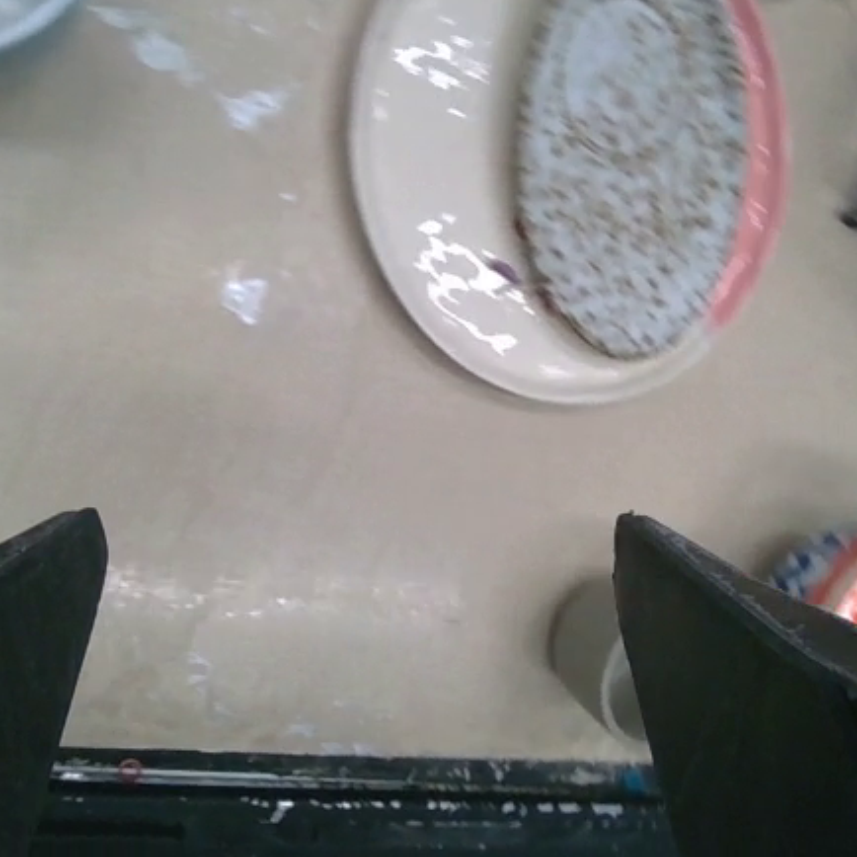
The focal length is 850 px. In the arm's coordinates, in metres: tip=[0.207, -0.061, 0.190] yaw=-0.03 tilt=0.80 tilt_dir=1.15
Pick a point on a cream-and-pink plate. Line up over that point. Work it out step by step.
Cream-and-pink plate: pixel (459, 8)
Spot straight below the gripper: (194, 398)
Error right in the image ≈ 0.100 m
Error up in the image ≈ 0.148 m
Image right, in the arm's axes = (cos(yaw), sin(yaw)) = (cos(-0.03), sin(-0.03)) = (1.000, -0.030)
Image up, in the arm's axes = (-sin(yaw), cos(yaw)) = (0.030, 1.000)
Move = error right × image right + error up × image up = 0.100 × (1.000, -0.030) + 0.148 × (0.030, 1.000) = (0.104, 0.145) m
New position = tip + move = (0.207, -0.061) + (0.104, 0.145) = (0.311, 0.084) m
Distance to move = √(0.104² + 0.145²) = 0.178 m
Lined up before moving (within 0.02 m)? 0.178 ≥ 0.02, so no
